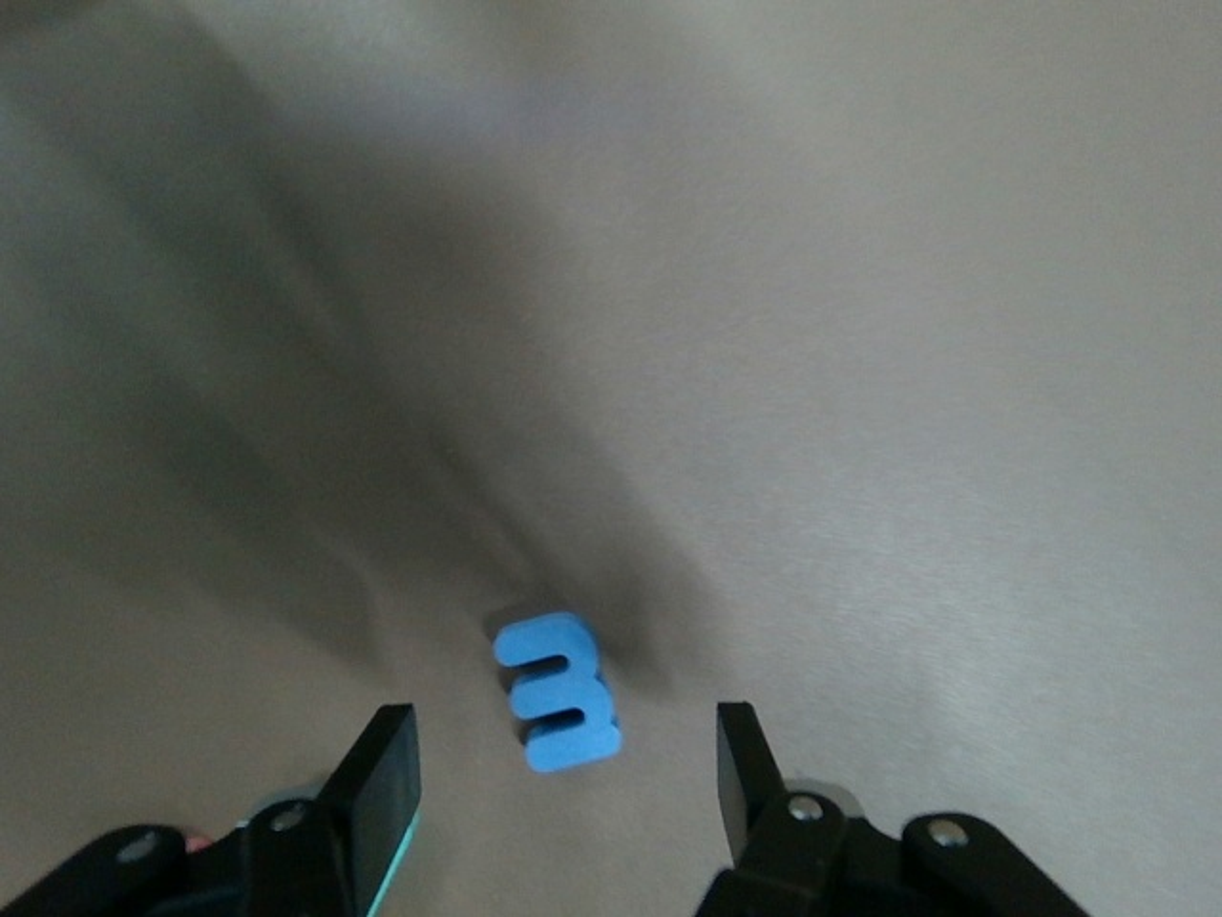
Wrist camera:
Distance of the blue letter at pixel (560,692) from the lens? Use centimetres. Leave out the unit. 18.2
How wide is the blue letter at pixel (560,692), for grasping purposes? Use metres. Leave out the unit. 0.024
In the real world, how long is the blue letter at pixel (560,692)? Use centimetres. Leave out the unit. 3.9
